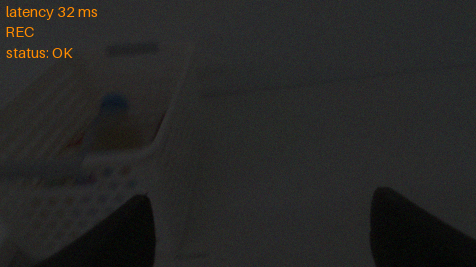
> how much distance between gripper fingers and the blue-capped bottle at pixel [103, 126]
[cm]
~39.0 centimetres
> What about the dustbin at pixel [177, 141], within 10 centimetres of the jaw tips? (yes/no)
no
